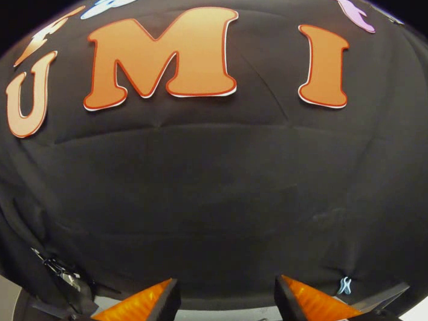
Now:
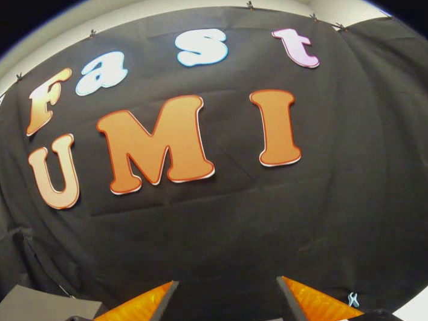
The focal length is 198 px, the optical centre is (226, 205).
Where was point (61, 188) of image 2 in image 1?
[29, 111]
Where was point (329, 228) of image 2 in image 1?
[352, 199]
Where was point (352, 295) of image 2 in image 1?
[345, 280]
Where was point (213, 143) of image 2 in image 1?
[242, 58]
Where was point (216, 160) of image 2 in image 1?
[240, 78]
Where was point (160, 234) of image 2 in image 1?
[140, 171]
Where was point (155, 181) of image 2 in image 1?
[146, 93]
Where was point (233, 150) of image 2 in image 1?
[266, 72]
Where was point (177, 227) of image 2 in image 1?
[165, 163]
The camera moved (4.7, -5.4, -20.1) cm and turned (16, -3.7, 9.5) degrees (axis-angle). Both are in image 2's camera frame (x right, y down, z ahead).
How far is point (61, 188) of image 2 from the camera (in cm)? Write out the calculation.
In image 1: (29, 111)
Lens distortion: too large to triangulate
Depth: about 61.7 cm
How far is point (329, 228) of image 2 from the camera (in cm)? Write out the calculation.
In image 1: (352, 199)
Lens distortion: too large to triangulate
Depth: about 78.7 cm
